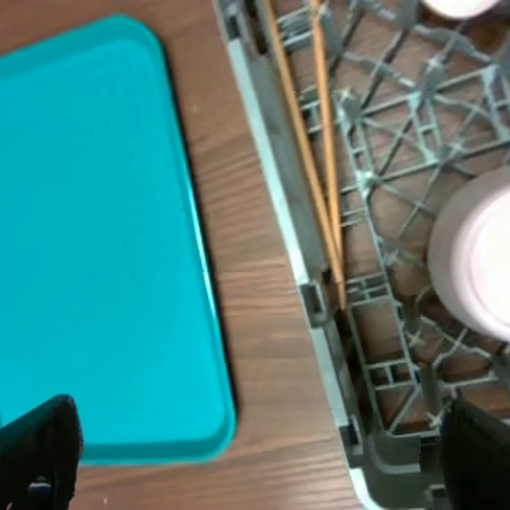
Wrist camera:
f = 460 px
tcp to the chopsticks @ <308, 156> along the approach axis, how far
Approx. 278 mm.
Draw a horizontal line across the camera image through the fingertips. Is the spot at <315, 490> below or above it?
Below.
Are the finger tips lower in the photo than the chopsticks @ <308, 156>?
Yes.
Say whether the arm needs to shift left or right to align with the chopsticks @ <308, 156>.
Right.
